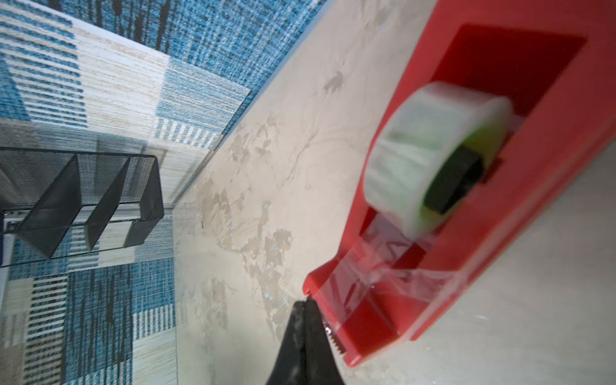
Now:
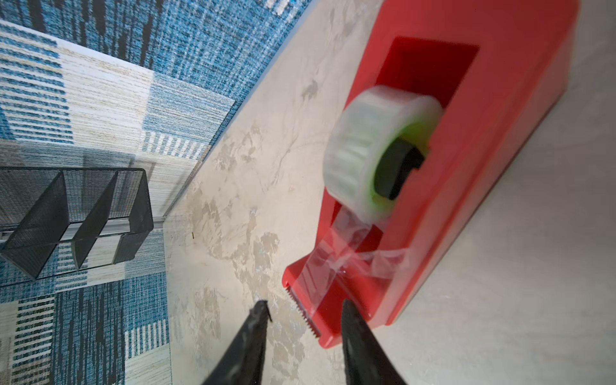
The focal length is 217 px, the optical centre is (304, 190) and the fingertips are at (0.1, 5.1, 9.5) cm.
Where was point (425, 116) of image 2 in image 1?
[497, 120]
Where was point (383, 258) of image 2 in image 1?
[426, 279]
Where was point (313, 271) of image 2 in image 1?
[341, 284]
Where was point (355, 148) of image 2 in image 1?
[410, 154]
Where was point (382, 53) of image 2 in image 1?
[443, 43]
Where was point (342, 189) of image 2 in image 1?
[387, 199]
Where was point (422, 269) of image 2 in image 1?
[462, 290]
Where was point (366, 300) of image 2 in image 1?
[396, 318]
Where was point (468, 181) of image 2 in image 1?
[537, 199]
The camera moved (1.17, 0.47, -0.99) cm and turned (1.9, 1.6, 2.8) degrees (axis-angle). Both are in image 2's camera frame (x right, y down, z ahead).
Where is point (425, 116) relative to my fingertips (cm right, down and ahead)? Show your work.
In image 1: (497, 120)
Lens distortion: small
Without the rotation = (497, 120) rotated by (-1.9, -1.6, -2.8) degrees = (481, 121)
Parallax in x = 481 - 425 = 56 px
Pixels from centre = 481 - 304 = 177 px
Depth = (focal length * move right - pixels from centre * move ahead) / parallax = (217 * 1.17 - 177 * (-0.99)) / 56 = (253.89 - (-175.23)) / 56 = 429.12 / 56 = 7.7 cm
Right of the camera = (x - centre x) * depth / focal length = (425 - 304) * 7.7 / 217 = 4.3 cm
Down from the camera = (y - centre y) * depth / focal length = (116 - 190) * 7.7 / 217 = -2.6 cm
Offset = (right, down, depth) - fingertips = (4.3, -2.6, 7.7) - (0.1, 5.1, 9.5) = (4.2, -7.7, -1.8) cm
Between the fingers? no
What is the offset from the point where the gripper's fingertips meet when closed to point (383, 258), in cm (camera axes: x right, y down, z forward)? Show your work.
In image 1: (426, 279)
Lens distortion: small
Without the rotation = (426, 279) rotated by (-1.9, -1.6, -2.8) degrees = (424, 280)
Parallax in x = 424 - 383 = 41 px
Pixels from centre = 424 - 304 = 120 px
Depth = (focal length * move right - pixels from centre * move ahead) / parallax = (217 * 1.17 - 120 * (-0.99)) / 41 = (253.89 - (-118.8)) / 41 = 372.69 / 41 = 9.1 cm
Right of the camera ≈ 3.4 cm
Down from the camera ≈ 2.7 cm
Offset = (right, down, depth) - fingertips = (3.4, 2.7, 9.1) - (0.1, 5.1, 9.5) = (3.3, -2.4, -0.4) cm
Between the fingers? no
